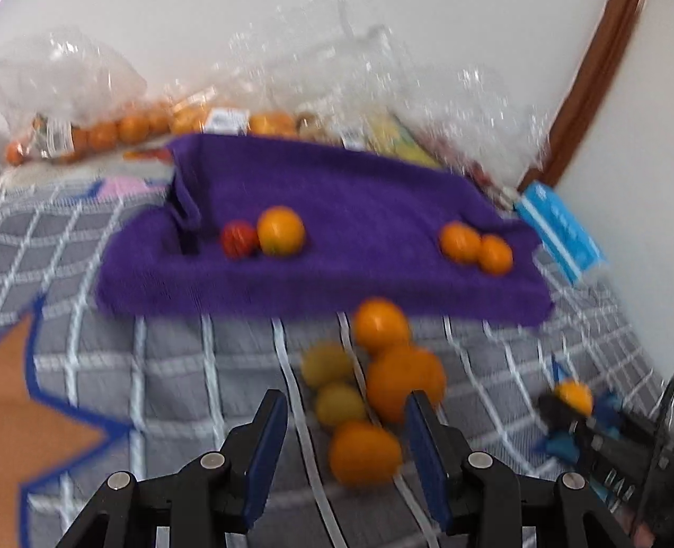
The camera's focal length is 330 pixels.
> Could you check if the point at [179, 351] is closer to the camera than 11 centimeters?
Nope.
